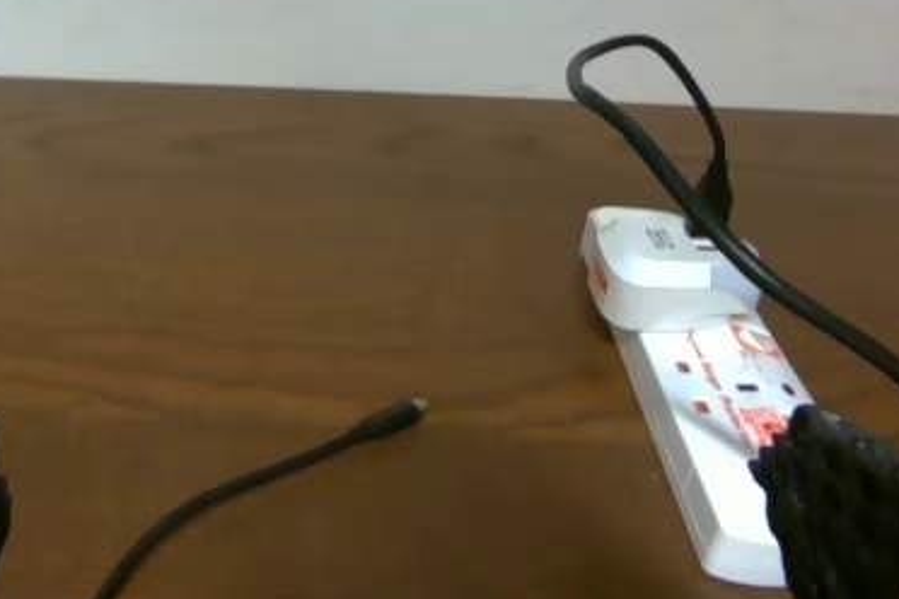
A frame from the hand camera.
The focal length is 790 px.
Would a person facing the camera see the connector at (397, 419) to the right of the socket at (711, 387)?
Yes
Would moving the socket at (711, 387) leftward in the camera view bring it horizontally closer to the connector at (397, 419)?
Yes
